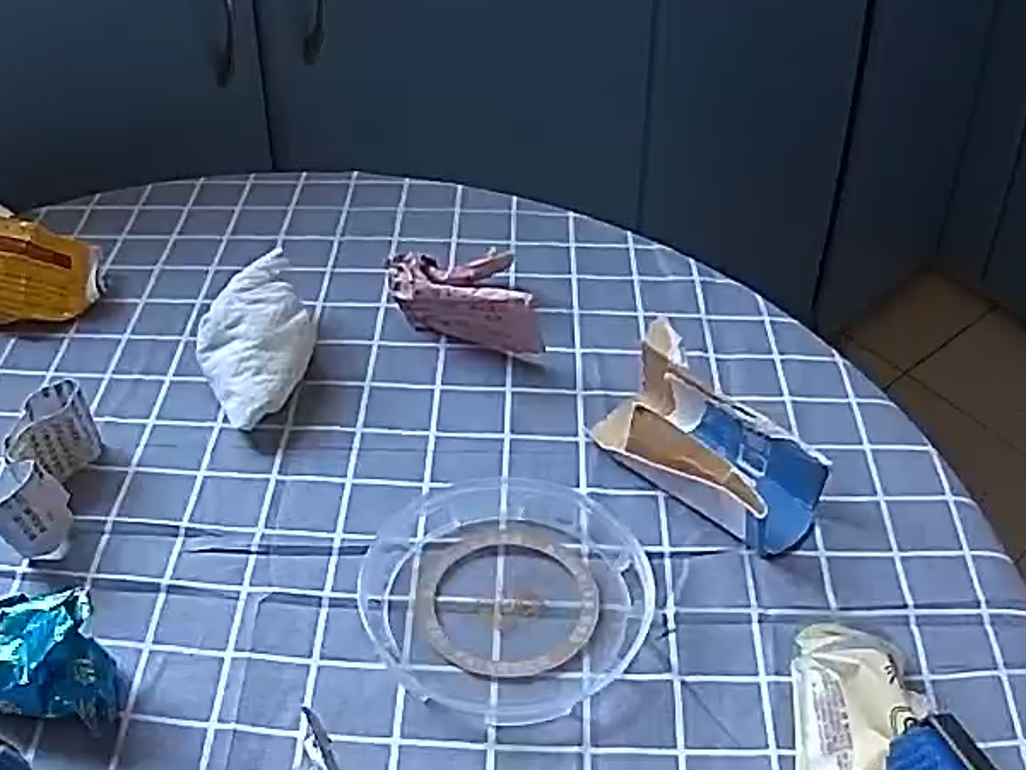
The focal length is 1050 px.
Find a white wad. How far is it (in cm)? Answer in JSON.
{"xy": [253, 334], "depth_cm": 38.9}
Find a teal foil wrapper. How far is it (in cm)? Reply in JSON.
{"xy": [16, 645], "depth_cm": 28.5}
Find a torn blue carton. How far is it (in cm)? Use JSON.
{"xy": [713, 444], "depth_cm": 36.8}
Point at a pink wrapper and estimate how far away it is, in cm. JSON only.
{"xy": [469, 303], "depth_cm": 40.3}
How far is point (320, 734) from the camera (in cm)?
26.8
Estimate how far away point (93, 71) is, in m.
0.583
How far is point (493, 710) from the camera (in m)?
0.298
